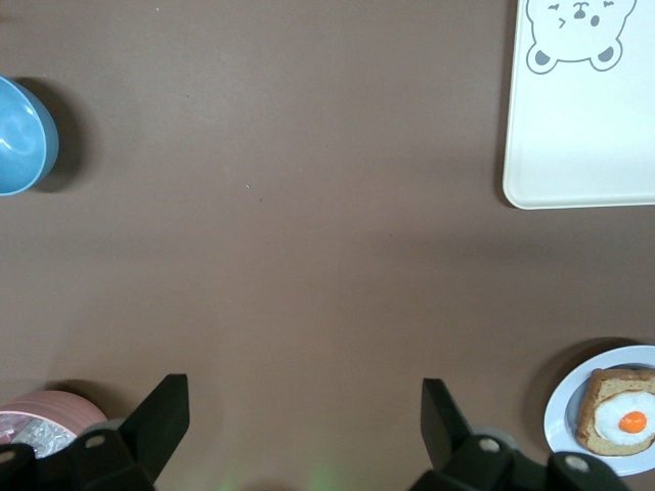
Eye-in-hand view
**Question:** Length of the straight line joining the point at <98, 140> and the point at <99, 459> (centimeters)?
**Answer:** 48 cm

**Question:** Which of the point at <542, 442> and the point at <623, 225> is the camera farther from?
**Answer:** the point at <542, 442>

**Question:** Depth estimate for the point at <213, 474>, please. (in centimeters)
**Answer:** 63 cm

